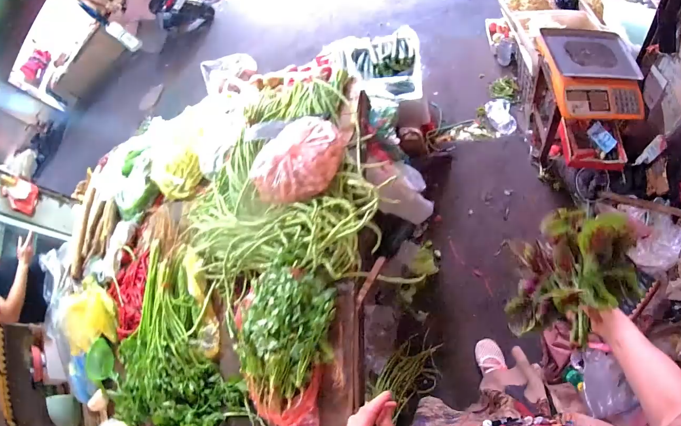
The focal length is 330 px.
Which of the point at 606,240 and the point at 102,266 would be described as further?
the point at 102,266

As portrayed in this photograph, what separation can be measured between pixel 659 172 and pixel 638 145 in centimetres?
13.3

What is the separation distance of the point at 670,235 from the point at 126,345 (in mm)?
1823

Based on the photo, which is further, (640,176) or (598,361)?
(640,176)

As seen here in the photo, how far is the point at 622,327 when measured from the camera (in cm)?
32.5

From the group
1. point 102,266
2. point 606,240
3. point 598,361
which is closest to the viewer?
point 606,240

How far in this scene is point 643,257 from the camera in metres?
0.70

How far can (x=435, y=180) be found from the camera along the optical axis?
4.481 feet

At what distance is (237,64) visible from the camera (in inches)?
87.09

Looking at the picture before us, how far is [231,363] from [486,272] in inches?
38.64

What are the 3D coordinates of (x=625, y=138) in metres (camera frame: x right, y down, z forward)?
(1.022, -0.322, 0.832)

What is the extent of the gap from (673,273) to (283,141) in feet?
4.21

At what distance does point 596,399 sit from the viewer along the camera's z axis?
2.210 ft

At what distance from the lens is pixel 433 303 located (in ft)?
4.04

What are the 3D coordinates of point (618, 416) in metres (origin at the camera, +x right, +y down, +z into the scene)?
(0.906, 0.661, 0.612)

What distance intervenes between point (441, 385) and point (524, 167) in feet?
3.26

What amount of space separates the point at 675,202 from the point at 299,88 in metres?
1.32

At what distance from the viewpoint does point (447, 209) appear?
1318 millimetres

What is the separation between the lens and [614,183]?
945 millimetres

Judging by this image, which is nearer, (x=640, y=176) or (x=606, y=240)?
(x=606, y=240)

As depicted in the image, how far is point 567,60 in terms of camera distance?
72.7 cm

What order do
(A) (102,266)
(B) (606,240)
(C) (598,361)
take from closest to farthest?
(B) (606,240)
(C) (598,361)
(A) (102,266)

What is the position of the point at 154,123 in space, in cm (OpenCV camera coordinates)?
(-83.9, -41.4, 124.3)
